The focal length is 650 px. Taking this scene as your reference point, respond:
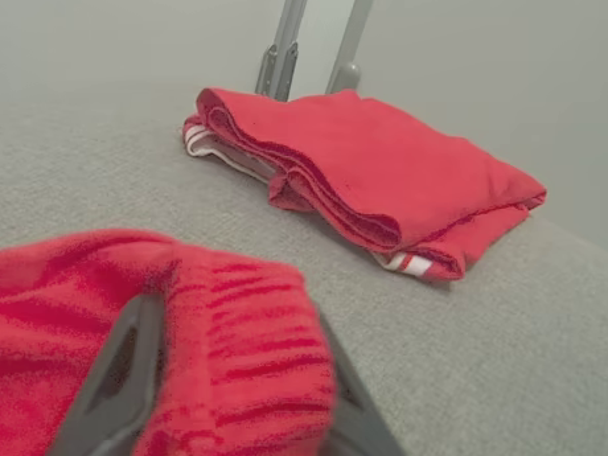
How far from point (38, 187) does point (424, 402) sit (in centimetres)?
21.0

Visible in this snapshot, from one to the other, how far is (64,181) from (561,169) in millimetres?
787

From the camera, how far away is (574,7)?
0.899m

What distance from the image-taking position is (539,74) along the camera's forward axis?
943 millimetres

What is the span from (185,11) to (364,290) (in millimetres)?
730

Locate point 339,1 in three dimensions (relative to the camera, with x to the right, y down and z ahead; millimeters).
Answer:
(56, -380, 1130)

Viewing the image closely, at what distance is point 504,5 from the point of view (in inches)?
36.91

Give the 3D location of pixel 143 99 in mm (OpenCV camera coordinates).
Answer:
(-121, -96, 484)

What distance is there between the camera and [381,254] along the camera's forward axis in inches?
13.02

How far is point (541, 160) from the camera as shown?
96.7 centimetres

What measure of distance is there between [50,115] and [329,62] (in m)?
0.796

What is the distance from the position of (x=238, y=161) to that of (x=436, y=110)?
707 mm

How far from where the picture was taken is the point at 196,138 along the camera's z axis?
378mm

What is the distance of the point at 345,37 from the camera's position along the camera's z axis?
3.554ft

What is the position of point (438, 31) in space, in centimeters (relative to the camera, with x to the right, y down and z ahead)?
(19.2, -28.5, 98.7)

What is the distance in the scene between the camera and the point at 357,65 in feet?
3.477

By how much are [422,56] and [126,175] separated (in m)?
0.741

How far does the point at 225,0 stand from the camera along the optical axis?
999mm
